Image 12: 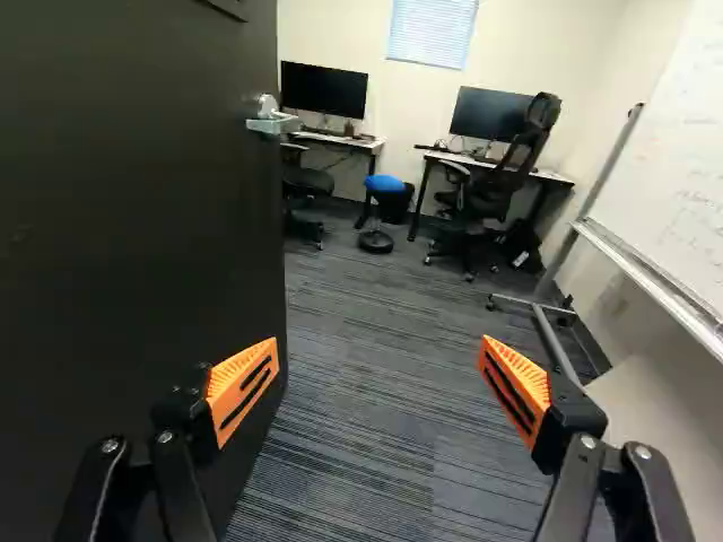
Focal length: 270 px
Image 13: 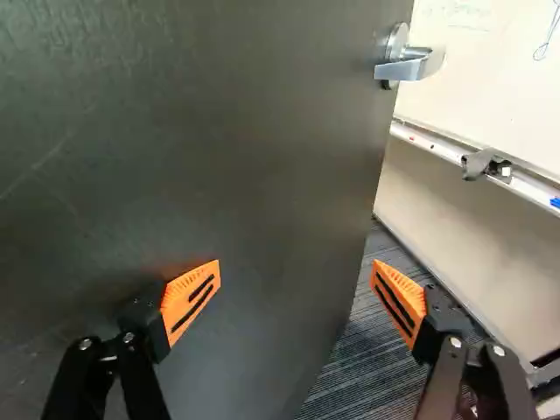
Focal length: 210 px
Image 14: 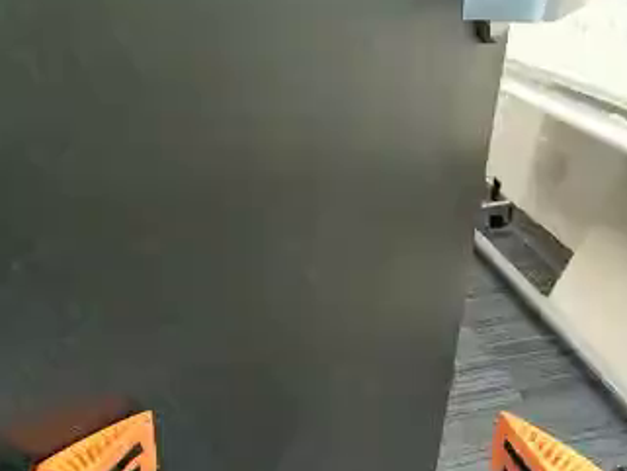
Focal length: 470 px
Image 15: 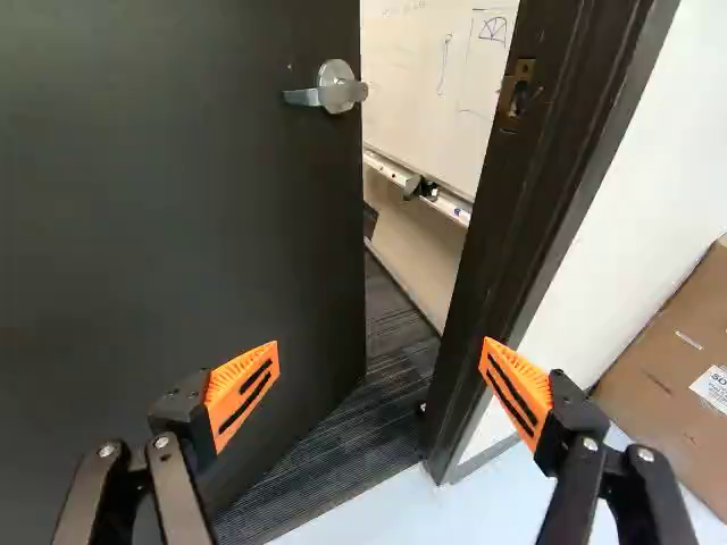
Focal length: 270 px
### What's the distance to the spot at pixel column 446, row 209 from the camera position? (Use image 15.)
884 millimeters

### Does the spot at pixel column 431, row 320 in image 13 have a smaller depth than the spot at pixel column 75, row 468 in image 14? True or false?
True

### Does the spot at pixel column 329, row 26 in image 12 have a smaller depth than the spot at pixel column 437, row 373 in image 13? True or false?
False

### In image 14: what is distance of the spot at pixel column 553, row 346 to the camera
1421 millimeters

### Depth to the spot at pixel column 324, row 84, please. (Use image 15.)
475 millimeters

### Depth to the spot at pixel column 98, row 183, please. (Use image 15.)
334 millimeters

